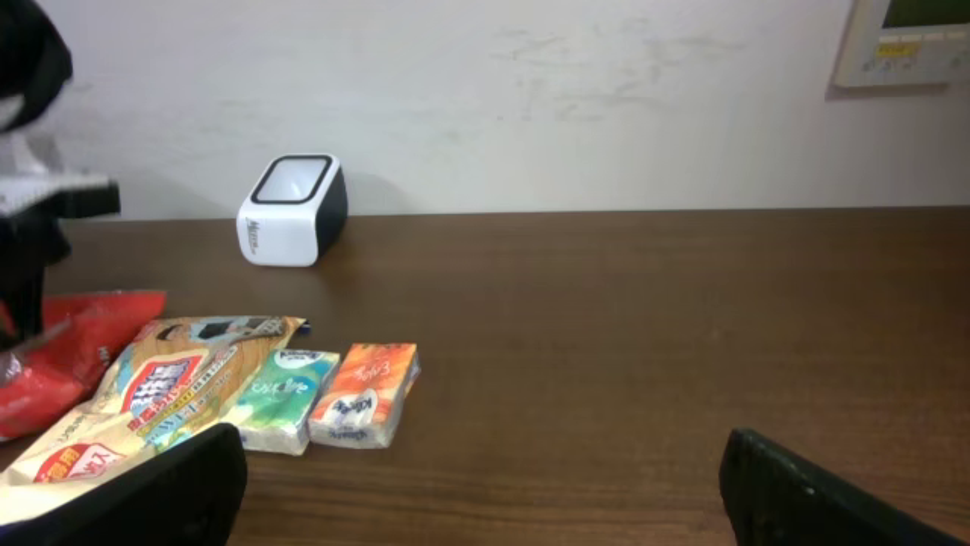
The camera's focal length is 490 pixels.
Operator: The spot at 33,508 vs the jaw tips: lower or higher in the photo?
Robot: Lower
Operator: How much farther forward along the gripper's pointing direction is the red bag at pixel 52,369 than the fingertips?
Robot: ~21.2 centimetres
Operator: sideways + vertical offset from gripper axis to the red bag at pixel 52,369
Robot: Left 30.6 centimetres, down 13.6 centimetres
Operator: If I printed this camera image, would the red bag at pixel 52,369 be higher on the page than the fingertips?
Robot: Yes
